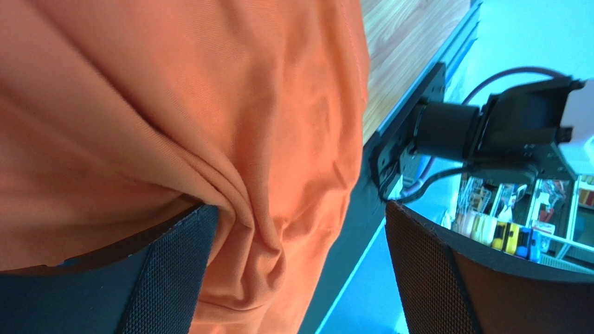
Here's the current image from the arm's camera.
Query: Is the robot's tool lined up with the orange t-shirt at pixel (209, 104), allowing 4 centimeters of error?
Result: no
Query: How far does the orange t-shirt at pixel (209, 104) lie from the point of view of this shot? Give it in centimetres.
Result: About 13.7 centimeters from the camera.
